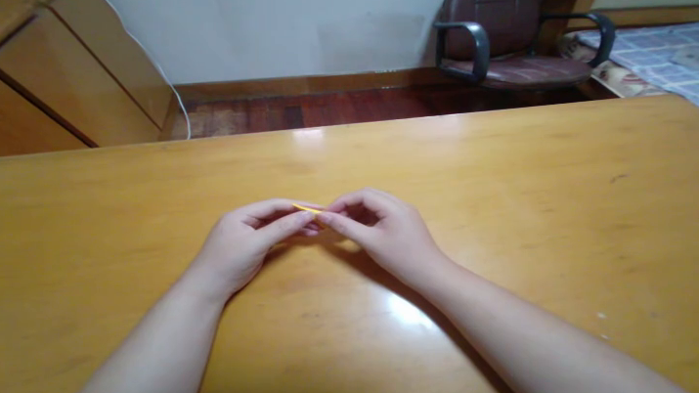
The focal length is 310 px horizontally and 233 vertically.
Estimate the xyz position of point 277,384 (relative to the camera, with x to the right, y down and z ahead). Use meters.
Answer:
(-0.060, 0.210, 0.261)

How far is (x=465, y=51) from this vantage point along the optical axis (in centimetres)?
132.6

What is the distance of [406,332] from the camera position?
0.940 ft

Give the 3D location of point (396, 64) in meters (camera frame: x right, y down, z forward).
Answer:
(0.262, -0.972, 1.668)

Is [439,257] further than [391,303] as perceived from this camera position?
No

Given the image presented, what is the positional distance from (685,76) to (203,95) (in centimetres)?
215.0

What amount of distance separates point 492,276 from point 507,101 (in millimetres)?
1876

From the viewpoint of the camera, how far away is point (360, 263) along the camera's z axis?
0.33m

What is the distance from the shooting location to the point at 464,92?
5.800ft

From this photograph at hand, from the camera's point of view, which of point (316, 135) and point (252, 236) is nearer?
point (252, 236)

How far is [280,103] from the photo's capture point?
1661mm

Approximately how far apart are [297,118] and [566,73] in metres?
1.23

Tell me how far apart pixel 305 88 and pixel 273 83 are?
0.593 feet

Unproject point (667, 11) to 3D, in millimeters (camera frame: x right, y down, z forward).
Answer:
(1414, -1098, 1301)

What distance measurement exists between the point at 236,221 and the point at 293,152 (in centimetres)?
20.2

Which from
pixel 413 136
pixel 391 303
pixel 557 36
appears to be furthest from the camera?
pixel 557 36

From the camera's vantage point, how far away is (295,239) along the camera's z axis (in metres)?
0.35

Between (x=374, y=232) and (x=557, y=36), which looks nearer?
(x=374, y=232)

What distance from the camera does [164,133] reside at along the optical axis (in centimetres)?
148.0

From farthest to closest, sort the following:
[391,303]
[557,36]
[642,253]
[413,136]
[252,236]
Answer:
[557,36]
[413,136]
[642,253]
[391,303]
[252,236]

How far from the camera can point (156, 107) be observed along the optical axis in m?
1.37

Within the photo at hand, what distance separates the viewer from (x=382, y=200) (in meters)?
0.28

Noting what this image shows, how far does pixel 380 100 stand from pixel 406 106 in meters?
0.15
